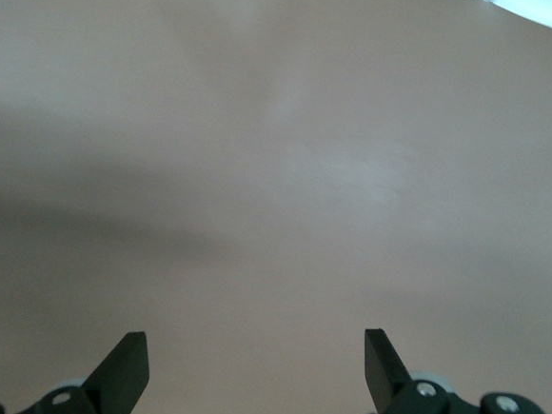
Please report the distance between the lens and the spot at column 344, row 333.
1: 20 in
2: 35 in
1
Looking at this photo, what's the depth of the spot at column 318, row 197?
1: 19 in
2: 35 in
1
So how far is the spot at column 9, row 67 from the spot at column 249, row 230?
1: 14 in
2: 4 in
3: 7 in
1
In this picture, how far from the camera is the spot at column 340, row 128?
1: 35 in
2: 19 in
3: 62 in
2
